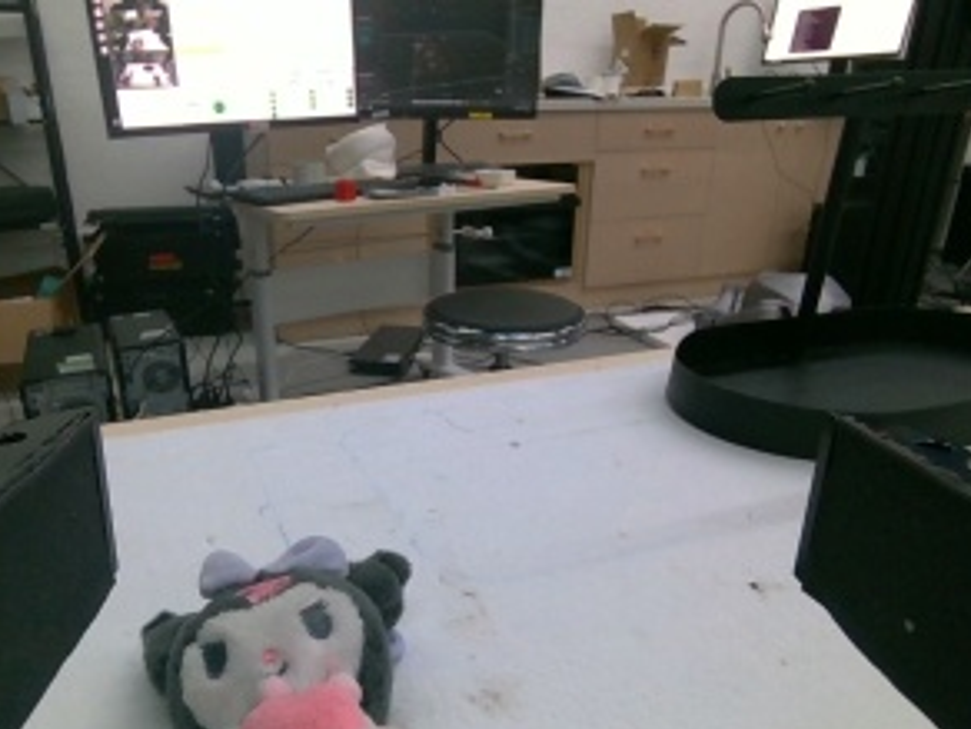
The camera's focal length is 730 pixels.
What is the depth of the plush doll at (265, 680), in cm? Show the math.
Actual size ~ 6.2 cm
Endpoints: (162, 693), (390, 666)
Size in pixels = sqrt((390 - 162)**2 + (693 - 666)**2) = 230 px
Depth = focal length * actual size / size in pixels = 730 * 6.2 / 230 = 19.7 cm
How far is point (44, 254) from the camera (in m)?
2.796
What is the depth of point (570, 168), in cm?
283.2
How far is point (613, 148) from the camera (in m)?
2.803
